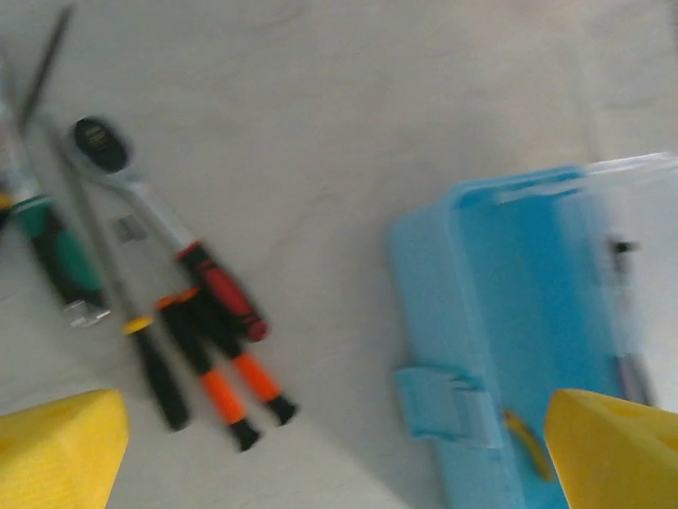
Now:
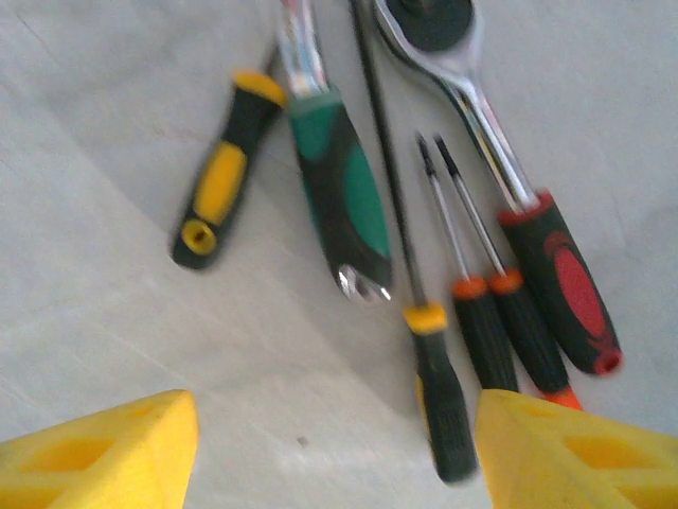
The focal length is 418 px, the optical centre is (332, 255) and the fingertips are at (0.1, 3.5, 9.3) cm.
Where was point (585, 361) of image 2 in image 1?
[243, 333]
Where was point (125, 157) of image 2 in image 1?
out of view
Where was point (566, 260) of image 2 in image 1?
[215, 275]
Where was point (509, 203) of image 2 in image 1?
[176, 248]
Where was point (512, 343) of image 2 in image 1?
[202, 331]
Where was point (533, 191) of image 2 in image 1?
[192, 239]
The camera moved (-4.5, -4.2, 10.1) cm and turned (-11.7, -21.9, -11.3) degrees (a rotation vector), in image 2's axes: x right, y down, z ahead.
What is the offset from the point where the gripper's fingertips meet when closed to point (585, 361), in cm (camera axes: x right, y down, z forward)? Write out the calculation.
Match in image 1: (243, 333)
Lens distortion: small
Corrected for the turn = (243, 333) rotated by (11.7, 21.9, 11.3) degrees = (400, 243)
Disparity in x = 400 - 585 = -185 px
Pixels from centre = 400 - 332 = 68 px
Depth = (focal length * move right - pixels from centre * move ahead) / disparity = (418 * (-4.5) - 68 * 10.1) / (-185) = (-1881 - 686.8) / (-185) = -2567.8 / (-185) = 13.9 cm
Right of the camera = (x - centre x) * depth / focal length = (585 - 332) * 13.9 / 418 = 8.4 cm
Down from the camera = (y - centre y) * depth / focal length = (361 - 255) * 13.9 / 418 = 3.5 cm
From the fingertips = (right, down, depth) - fingertips = (8.4, 3.5, 13.9) - (0.1, 3.5, 9.3) = (8.3, 0.0, 4.6) cm
Between the fingers? no
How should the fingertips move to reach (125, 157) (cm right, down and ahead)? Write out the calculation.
Match in image 1: out of view, so can't triangulate
Estimated depth ≈ 12.9 cm
Right of the camera = (x - centre x) * depth / focal length = (125 - 332) * 12.9 / 418 = -6.4 cm
Down from the camera = (y - centre y) * depth / focal length = (157 - 255) * 12.9 / 418 = -3.0 cm
From the fingertips = (right, down, depth) - fingertips = (-6.4, -3.0, 12.9) - (0.1, 3.5, 9.3) = (-6.5, -6.5, 3.6) cm
Between the fingers? no
